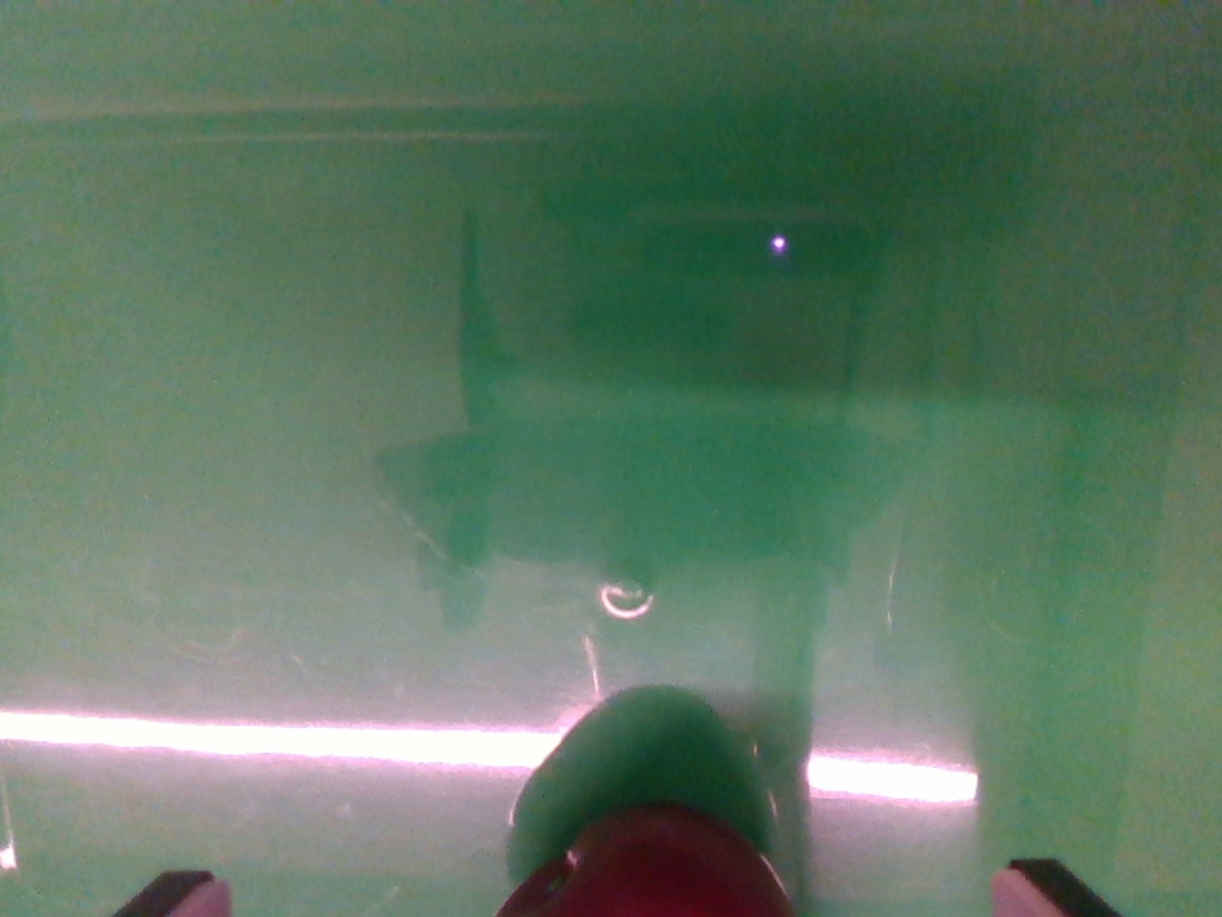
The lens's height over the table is 19.7 centimeters.
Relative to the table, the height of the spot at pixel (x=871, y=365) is 0.0 centimeters.
